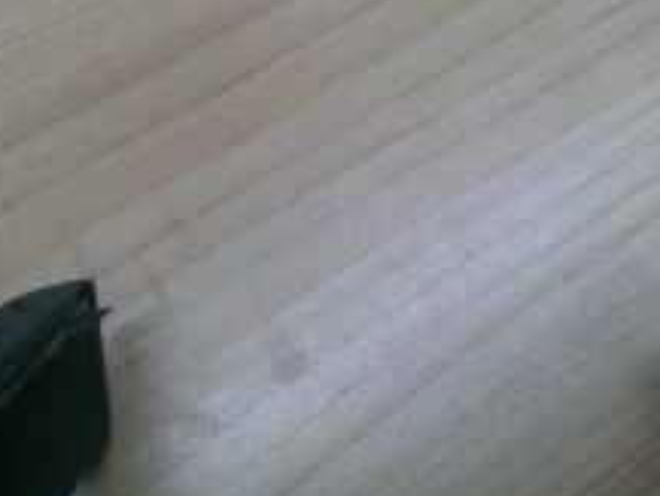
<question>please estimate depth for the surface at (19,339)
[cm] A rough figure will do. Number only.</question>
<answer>7</answer>
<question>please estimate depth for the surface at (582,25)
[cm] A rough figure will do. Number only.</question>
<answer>13</answer>
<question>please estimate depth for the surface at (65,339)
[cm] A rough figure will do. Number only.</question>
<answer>8</answer>
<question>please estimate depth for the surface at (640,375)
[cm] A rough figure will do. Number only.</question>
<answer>10</answer>
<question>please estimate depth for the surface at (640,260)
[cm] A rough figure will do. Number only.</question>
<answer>11</answer>
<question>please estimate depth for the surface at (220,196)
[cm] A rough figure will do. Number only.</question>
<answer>12</answer>
